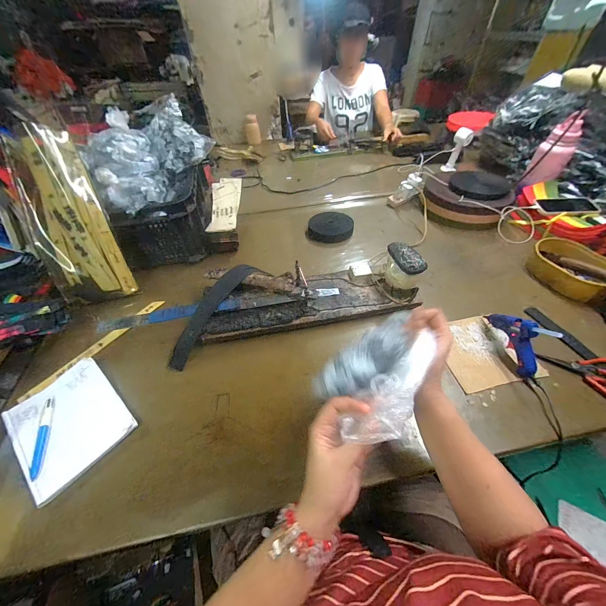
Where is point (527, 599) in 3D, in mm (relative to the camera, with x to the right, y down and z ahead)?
(173, 229, 201)

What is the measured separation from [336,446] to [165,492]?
301mm

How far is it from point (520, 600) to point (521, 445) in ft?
0.989

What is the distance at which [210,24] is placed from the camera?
113.3 centimetres

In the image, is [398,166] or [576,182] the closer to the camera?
[576,182]

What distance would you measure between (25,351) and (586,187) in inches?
62.13

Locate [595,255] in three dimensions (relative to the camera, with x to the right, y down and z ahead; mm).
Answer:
(716, -116, 645)

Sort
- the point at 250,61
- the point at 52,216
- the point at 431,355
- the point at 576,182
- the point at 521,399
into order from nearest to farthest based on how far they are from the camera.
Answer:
the point at 431,355 → the point at 521,399 → the point at 52,216 → the point at 576,182 → the point at 250,61

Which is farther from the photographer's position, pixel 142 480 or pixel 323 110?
pixel 323 110

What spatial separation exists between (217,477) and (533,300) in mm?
788

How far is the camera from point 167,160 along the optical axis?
0.736 m

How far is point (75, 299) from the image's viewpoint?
0.626 meters

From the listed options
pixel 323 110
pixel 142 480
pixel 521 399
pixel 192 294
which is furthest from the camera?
pixel 323 110

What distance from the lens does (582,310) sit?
1.956ft

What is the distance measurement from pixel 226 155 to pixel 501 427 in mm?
1438

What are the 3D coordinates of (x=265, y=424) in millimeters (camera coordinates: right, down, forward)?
(-68, 219, 464)

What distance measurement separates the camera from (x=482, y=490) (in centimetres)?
31.5

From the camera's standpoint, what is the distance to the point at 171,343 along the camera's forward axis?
1.865 feet

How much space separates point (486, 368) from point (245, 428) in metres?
0.473

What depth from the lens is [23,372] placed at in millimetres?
552

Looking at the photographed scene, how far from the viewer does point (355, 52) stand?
133.6 centimetres

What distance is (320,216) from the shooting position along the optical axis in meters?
0.832

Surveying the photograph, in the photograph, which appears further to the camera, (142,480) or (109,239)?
(109,239)
